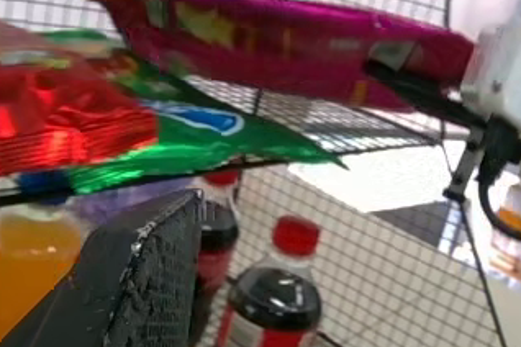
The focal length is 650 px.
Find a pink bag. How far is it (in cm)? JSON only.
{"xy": [280, 45], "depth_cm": 34.7}
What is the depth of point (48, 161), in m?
0.171
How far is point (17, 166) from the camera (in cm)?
16.5
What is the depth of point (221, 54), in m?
0.358
